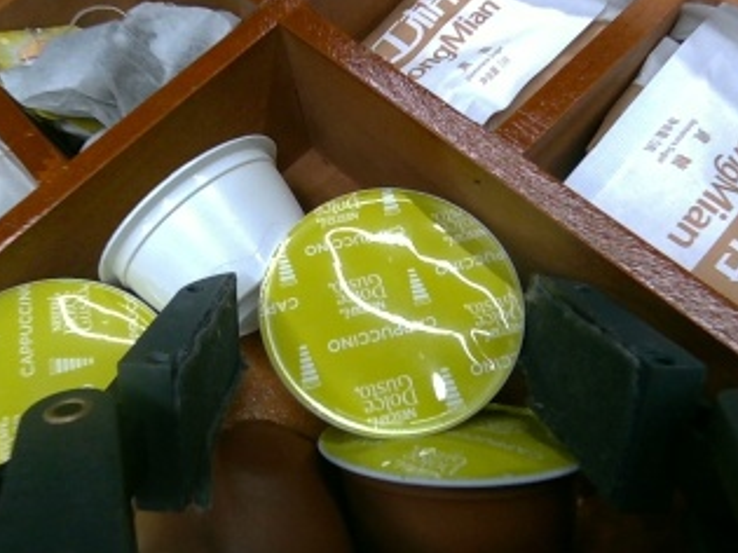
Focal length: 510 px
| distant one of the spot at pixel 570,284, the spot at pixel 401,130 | the spot at pixel 401,130 |
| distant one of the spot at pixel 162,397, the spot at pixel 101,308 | the spot at pixel 101,308 |
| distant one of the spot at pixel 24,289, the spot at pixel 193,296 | the spot at pixel 24,289 |
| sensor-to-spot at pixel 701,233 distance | 103 mm |
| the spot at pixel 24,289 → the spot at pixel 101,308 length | 17 mm |
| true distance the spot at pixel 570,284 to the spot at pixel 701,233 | 35 mm |
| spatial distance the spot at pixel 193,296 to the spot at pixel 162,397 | 23 mm |
